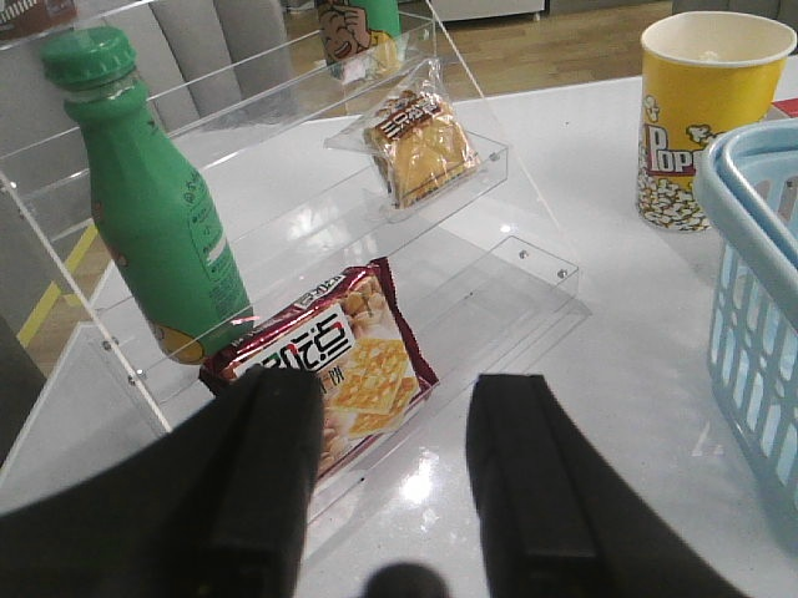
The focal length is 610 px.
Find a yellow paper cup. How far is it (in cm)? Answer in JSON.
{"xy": [713, 65], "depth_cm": 48.2}
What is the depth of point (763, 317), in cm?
34.9
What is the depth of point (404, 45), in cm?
49.9
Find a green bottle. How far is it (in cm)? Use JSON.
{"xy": [153, 212], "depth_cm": 34.0}
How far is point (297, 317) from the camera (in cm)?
39.7
